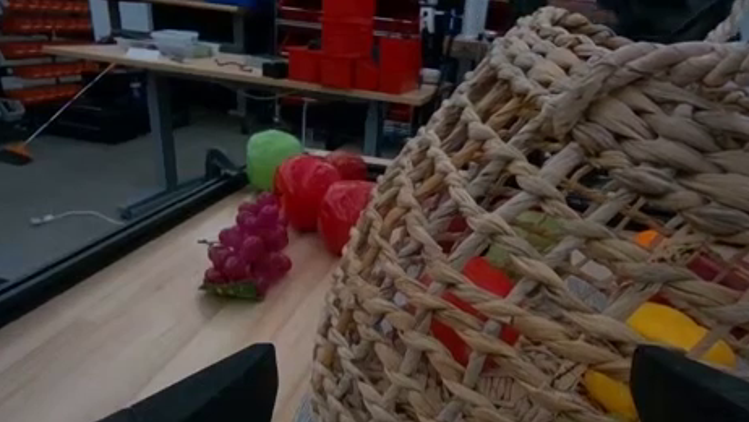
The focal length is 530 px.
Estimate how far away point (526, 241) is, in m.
0.158
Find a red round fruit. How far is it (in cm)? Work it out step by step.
Pixel: (344, 202)
Opposite edges: (324, 240), (355, 182)
Size in the image = √((355 - 324)² + (240 - 182)²) = 66 px
True size ≈ 6.8 cm
Distance from the camera = focal length · true size / size in the image = 530 · 6.8 / 66 = 54.6 cm
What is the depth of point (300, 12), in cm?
422.9
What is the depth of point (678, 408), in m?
0.091
